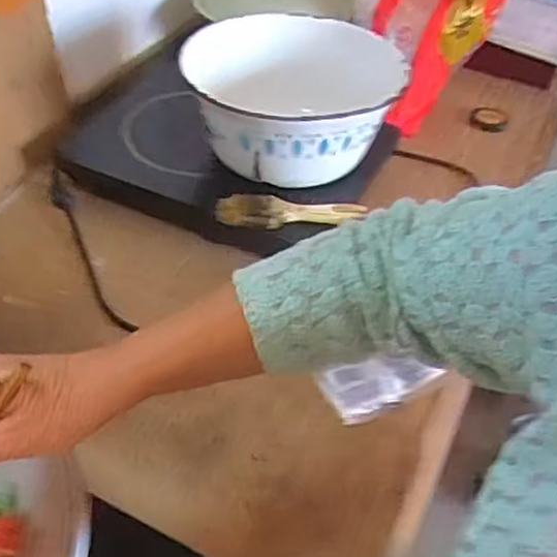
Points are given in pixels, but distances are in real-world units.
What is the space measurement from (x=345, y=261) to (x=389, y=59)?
0.512 metres

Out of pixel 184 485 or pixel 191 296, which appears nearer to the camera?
pixel 184 485

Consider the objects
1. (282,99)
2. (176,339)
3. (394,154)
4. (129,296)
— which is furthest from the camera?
(394,154)

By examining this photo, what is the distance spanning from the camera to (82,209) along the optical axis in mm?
842

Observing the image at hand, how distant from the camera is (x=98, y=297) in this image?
2.374ft

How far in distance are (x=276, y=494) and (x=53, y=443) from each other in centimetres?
25.8

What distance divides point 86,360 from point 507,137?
857mm

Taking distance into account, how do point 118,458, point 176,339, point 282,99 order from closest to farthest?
point 176,339 → point 118,458 → point 282,99

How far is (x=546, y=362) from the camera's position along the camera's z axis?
0.309m

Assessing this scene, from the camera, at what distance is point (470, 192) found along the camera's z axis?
39.7 cm

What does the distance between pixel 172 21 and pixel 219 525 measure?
886 millimetres

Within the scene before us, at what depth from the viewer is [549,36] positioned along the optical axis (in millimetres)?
1148

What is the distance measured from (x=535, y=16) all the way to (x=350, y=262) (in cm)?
95.6

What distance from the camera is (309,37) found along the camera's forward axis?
0.846 meters

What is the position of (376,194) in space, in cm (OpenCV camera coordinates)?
(13.9, -11.9, 97.6)

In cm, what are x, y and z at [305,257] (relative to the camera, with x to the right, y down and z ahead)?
(1.6, -1.3, 42.1)

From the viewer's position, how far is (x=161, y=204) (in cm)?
80.6

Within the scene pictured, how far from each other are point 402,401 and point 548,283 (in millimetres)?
356

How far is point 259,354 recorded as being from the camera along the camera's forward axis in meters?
0.413

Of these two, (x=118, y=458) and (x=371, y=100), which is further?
(x=371, y=100)

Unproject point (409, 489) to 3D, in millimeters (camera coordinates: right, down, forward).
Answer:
(113, 181, 588)

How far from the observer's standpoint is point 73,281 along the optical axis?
0.729 meters

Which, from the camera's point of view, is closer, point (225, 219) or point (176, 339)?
point (176, 339)
